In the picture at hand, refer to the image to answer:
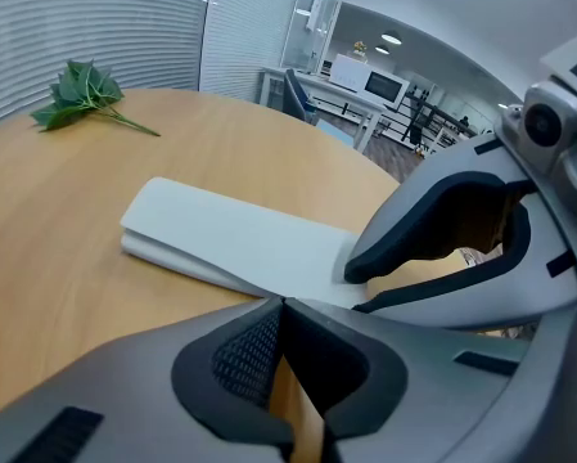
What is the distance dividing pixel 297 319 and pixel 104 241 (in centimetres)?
15.6

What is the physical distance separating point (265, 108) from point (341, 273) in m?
0.47

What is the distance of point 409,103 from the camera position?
333.5 cm

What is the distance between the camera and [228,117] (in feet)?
1.10

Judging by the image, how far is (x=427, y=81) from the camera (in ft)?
11.08

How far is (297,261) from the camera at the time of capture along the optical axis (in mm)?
134

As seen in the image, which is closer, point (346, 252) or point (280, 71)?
point (346, 252)

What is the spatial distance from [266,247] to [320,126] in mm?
1161

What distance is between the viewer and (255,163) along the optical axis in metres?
0.25

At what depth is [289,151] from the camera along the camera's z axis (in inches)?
11.79

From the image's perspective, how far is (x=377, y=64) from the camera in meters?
3.61

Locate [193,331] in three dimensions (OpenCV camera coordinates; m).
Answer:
(-0.037, 0.040, 0.068)

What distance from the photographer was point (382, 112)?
122.1 cm

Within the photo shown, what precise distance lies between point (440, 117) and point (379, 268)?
4.97 m

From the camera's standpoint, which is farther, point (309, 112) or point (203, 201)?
point (309, 112)

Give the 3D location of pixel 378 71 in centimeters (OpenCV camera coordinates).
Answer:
(76.3, -129.1, 119.9)

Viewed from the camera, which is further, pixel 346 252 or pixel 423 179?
pixel 346 252

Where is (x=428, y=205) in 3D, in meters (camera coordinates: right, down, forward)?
(0.078, -0.013, 0.094)

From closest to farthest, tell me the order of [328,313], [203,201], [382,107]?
[328,313] → [203,201] → [382,107]

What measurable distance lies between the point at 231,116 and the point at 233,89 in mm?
1075

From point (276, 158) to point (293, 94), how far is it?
707mm

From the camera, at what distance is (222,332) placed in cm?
7.1

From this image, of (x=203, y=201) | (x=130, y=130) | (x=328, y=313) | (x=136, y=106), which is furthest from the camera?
(x=136, y=106)
